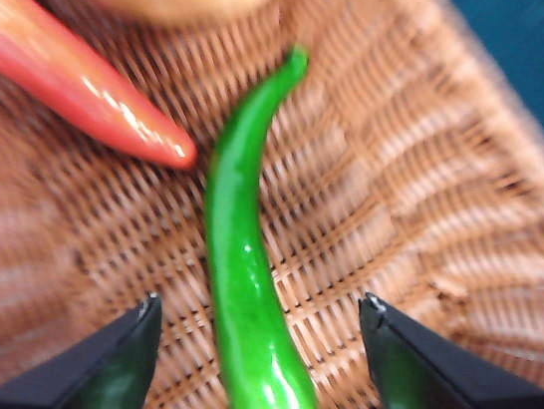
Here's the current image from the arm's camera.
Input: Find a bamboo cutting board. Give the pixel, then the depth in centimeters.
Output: No bamboo cutting board in view, so I can't say.
Input: Along the viewing direction, how far away is the pepper at <250, 318> in centimeters?
Output: 16.1 centimetres
Input: Find the basket. Give the pixel, then the depth in centimeters.
Output: <414, 228>, 19.4 centimetres
